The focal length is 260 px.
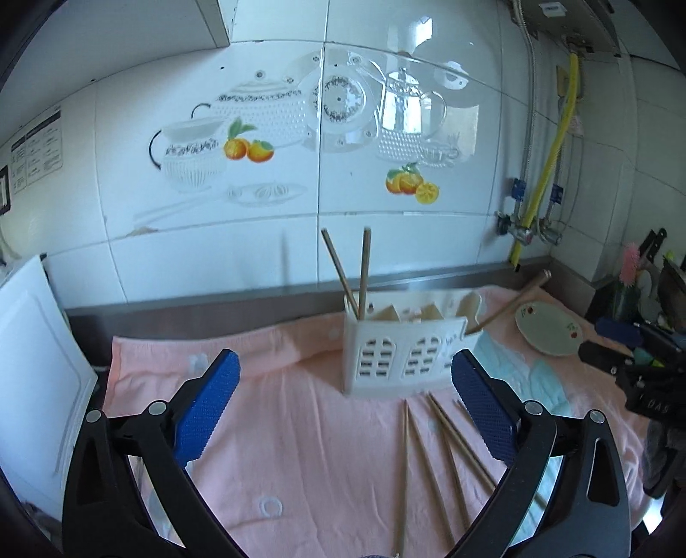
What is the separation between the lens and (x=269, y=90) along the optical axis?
0.260m

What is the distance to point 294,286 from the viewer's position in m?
0.399

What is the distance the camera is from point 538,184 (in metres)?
0.424

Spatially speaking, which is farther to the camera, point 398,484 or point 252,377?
point 252,377

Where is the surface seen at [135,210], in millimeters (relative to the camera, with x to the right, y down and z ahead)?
(-290, -92, 271)

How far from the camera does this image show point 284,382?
1.206 feet

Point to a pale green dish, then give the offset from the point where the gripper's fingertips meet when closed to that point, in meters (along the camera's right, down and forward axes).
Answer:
[549, 331], offset (0.463, 0.087, 0.332)

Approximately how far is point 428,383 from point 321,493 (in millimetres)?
217

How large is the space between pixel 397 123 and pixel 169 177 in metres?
0.321

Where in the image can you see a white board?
(34, 369)

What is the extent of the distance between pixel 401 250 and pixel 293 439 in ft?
1.087

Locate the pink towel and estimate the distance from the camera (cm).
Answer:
(300, 429), 29.9 cm

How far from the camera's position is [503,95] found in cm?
33.9

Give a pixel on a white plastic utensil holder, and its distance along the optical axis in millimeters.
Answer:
(403, 348), 310 millimeters

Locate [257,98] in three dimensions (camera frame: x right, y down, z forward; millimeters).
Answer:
(-110, -222, 261)

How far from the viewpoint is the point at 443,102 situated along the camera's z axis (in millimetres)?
326

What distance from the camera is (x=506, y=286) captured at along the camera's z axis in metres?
0.532

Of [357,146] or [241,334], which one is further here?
[241,334]

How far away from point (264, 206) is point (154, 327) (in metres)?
0.261

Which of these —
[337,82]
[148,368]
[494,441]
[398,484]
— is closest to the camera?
[494,441]

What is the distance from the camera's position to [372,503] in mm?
214
